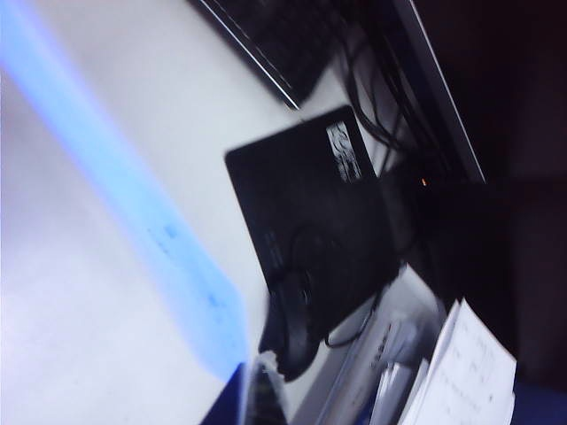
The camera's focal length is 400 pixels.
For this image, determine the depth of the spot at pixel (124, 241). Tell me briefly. It's roughly 326 millimeters from the lens.
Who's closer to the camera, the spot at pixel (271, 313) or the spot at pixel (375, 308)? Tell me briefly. Should be the spot at pixel (271, 313).
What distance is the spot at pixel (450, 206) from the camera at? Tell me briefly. It's roughly 523 millimeters from the lens.
